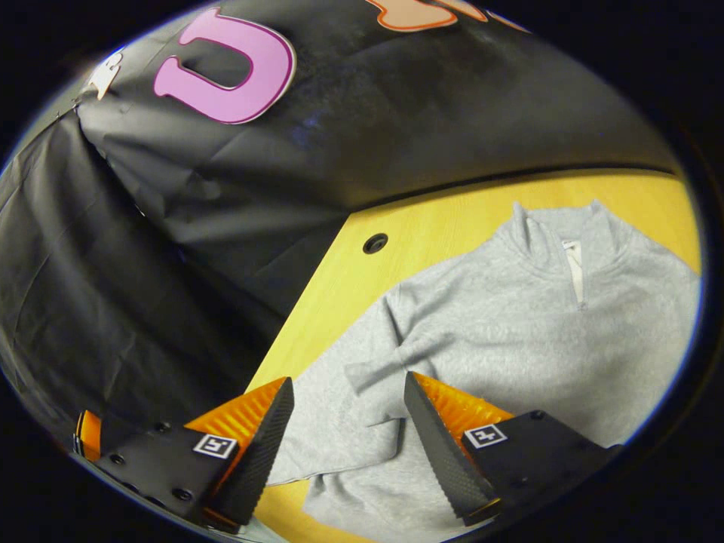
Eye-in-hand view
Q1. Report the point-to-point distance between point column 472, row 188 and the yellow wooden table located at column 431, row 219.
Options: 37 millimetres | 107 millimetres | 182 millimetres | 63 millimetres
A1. 107 millimetres

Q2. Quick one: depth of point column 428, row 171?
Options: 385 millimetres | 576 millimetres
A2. 385 millimetres

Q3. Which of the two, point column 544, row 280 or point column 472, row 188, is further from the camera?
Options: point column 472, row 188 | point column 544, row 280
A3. point column 472, row 188

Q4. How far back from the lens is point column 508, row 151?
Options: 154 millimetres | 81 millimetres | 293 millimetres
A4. 293 millimetres

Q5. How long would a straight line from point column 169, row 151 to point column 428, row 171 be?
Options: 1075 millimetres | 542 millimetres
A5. 542 millimetres

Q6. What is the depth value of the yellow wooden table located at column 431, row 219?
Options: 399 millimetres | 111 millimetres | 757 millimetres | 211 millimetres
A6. 399 millimetres

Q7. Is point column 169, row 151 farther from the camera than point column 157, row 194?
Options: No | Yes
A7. No

